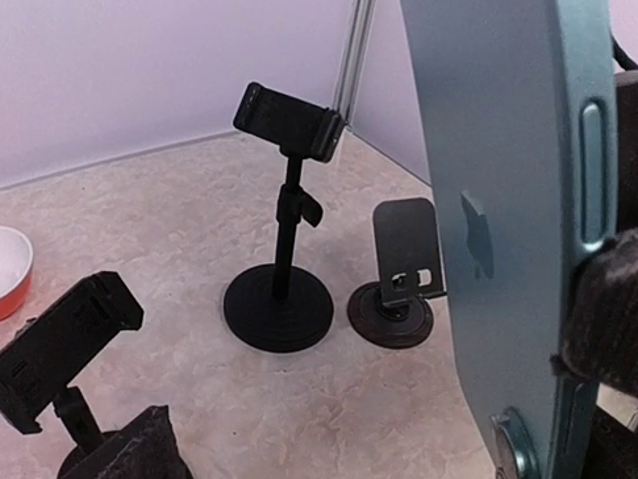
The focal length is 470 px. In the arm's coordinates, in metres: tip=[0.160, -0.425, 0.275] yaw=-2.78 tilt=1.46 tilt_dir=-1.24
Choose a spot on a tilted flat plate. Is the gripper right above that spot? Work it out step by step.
Tilted flat plate: pixel (396, 283)
Spot straight below the gripper: (367, 433)
Gap right in the image ~ 0.075 m
Gap up in the image ~ 0.272 m
Image right, in the arm's axes = (cos(yaw), sin(yaw)) = (cos(-2.78), sin(-2.78)) = (-0.935, -0.354)
Image up, in the arm's axes = (-sin(yaw), cos(yaw)) = (0.354, -0.935)
Move = gap right * image right + gap up * image up = 0.075 * (-0.935, -0.354) + 0.272 * (0.354, -0.935) = (0.026, -0.281) m
Target = tip + move = (0.160, -0.425) + (0.026, -0.281) = (0.186, -0.706) m
Length of the move = sqrt(0.026**2 + (-0.281)**2) = 0.282 m
Lined up (within 0.02 m)? 0.282 >= 0.02, so no
